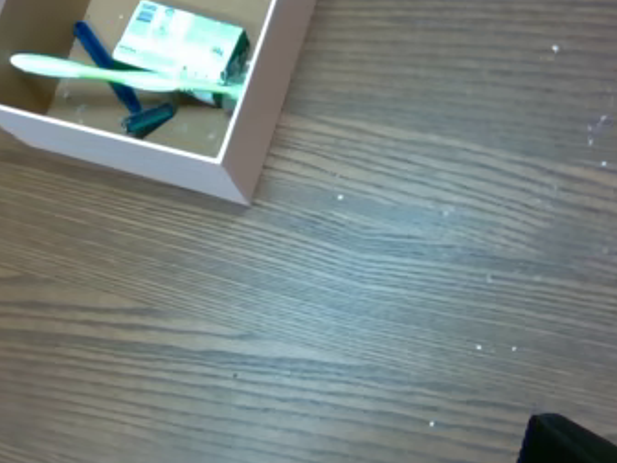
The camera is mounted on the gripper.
From the lens, the spot at pixel (335, 41) is about 17.7 inches away.
The spot at pixel (502, 394) and the spot at pixel (333, 54) are 10.2 inches apart.
The Euclidean distance from the spot at pixel (243, 13) to the spot at pixel (335, 41) measures 3.0 inches.
Looking through the camera, the spot at pixel (267, 184) is about 16.9 inches away.
